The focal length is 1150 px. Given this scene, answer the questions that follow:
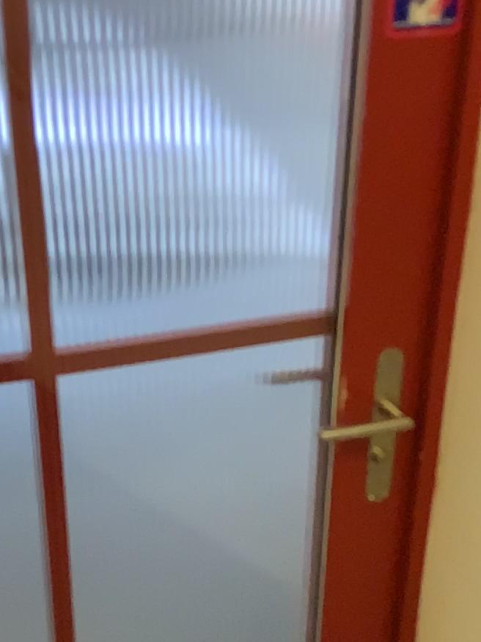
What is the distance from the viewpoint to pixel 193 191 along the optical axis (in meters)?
2.58

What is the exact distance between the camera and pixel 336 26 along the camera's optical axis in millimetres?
2027

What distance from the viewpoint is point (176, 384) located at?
2771 millimetres

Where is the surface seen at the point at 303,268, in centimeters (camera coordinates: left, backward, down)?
(-13, -233, -10)

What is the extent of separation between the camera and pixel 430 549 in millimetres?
1597

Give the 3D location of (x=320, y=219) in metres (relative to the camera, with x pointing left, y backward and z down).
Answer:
(-0.15, -2.27, -0.20)

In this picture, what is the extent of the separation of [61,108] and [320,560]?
1480 millimetres

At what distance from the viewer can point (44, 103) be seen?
2722 millimetres

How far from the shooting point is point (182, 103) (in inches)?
99.3

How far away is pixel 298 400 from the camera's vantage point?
2.50 m

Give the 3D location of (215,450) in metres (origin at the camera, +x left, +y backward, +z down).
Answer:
(0.06, -2.75, 0.31)

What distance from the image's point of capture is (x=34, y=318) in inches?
52.2

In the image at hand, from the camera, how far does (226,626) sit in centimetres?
266
